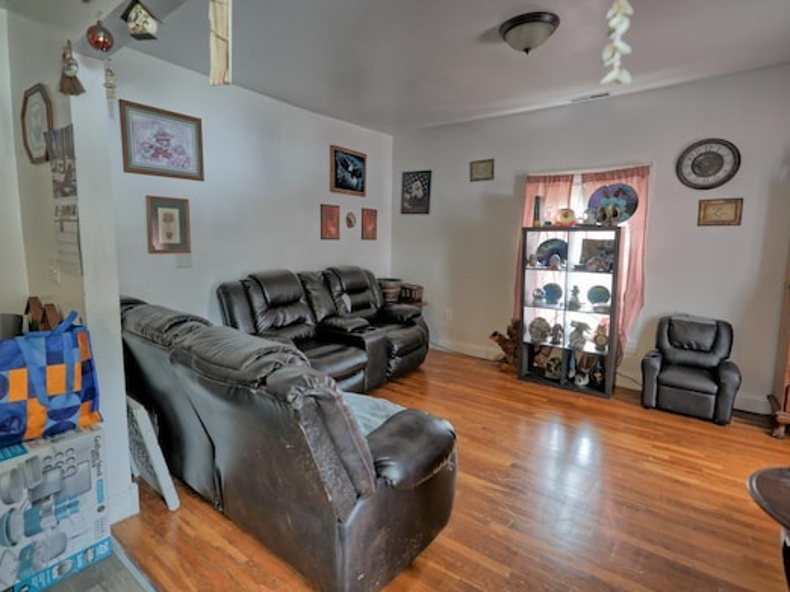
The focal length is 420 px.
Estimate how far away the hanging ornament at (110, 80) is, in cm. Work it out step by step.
Endpoints: (107, 59), (111, 100)
Physical size ≈ 18.6 cm
Size in pixels = √((111 − 107)² + (100 − 59)²) = 41 px
Depth = focal length × physical size ÷ size in pixels = 420 × 18.6 ÷ 41 = 190.5 cm
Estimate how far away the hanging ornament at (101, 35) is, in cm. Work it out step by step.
Endpoints: (89, 26), (110, 51)
Physical size ≈ 12.0 cm
Size in pixels = √((110 − 89)² + (51 − 26)²) = 33 px
Depth = focal length × physical size ÷ size in pixels = 420 × 12.0 ÷ 33 = 152.7 cm
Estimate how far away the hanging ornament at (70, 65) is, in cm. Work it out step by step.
Endpoints: (66, 41), (81, 95)
Physical size ≈ 22.3 cm
Size in pixels = √((81 − 66)² + (95 − 41)²) = 56 px
Depth = focal length × physical size ÷ size in pixels = 420 × 22.3 ÷ 56 = 167.2 cm
